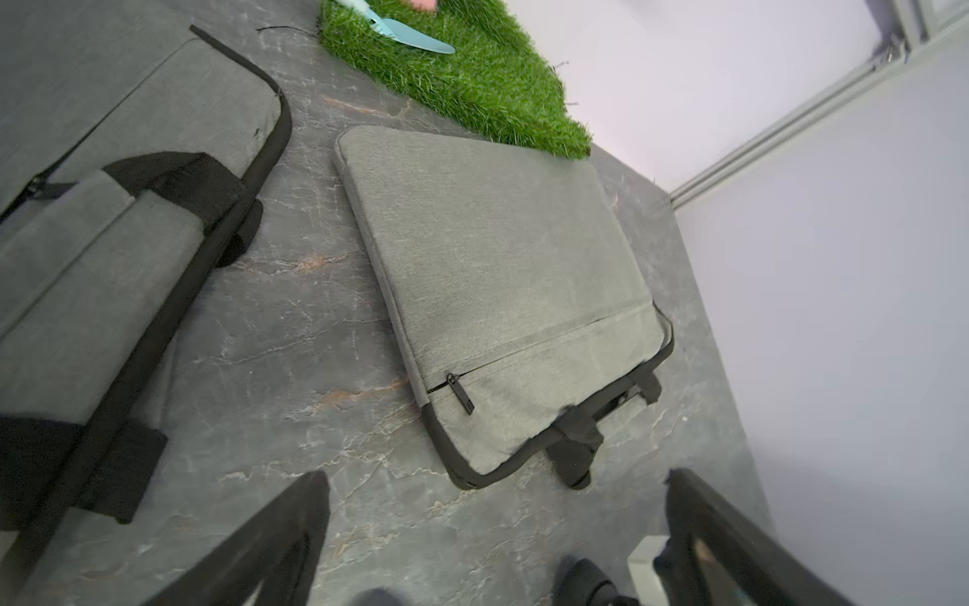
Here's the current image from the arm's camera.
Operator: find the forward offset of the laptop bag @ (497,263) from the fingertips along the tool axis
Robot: 24.1cm
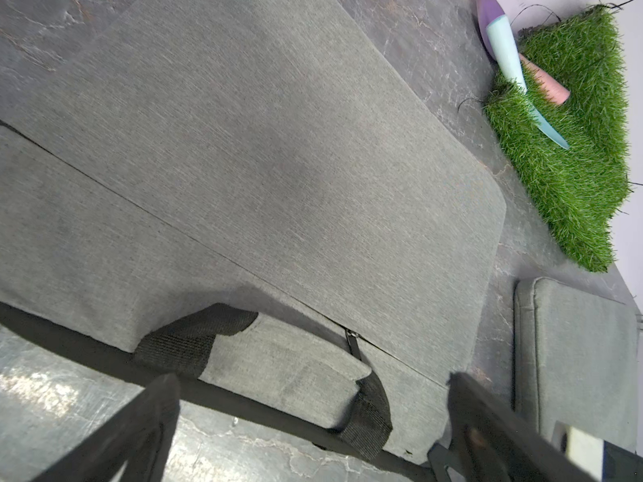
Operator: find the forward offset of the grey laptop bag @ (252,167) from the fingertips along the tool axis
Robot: 13.7cm
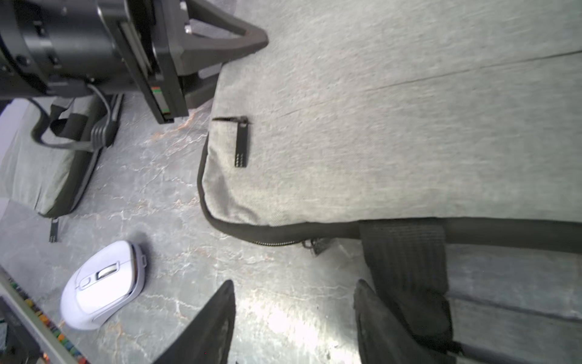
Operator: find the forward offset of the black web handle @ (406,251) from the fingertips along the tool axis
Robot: 1.5cm
